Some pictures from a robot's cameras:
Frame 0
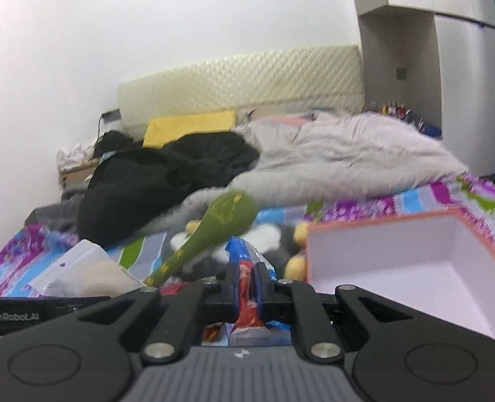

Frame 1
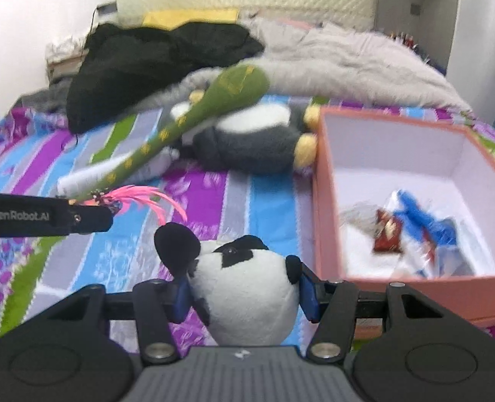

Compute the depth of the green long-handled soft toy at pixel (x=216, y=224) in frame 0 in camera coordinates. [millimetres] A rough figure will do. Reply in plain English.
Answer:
I'd say 512 mm.
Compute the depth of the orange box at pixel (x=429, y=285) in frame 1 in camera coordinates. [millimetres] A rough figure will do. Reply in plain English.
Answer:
The camera is 193 mm from the orange box at pixel (x=429, y=285) in frame 1.
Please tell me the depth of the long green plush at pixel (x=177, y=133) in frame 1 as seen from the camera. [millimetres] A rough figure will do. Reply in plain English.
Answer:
Close to 448 mm.
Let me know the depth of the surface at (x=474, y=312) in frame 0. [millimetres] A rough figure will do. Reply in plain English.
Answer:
The camera is 331 mm from the surface at (x=474, y=312) in frame 0.
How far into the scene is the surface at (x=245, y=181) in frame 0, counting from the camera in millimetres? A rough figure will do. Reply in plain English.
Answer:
770 mm.
